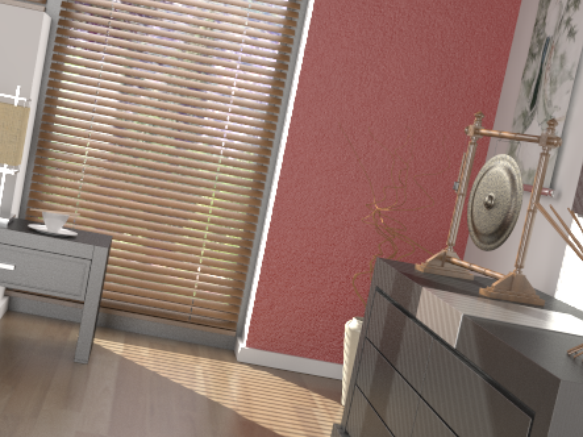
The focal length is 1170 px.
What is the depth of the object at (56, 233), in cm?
420.0
